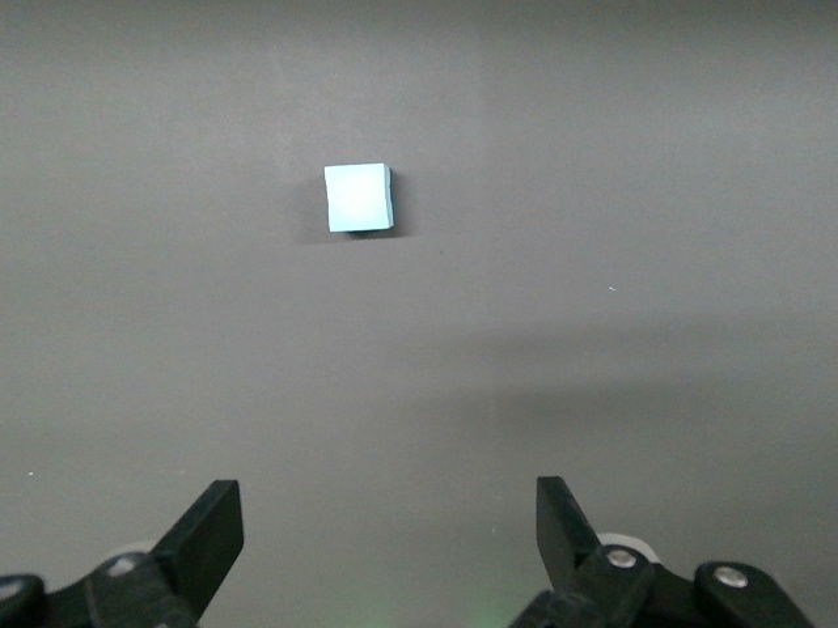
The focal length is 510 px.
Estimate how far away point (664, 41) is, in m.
0.51
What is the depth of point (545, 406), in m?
0.59
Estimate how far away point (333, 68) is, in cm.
51.8
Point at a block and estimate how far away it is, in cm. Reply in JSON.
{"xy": [356, 186], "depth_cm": 48.7}
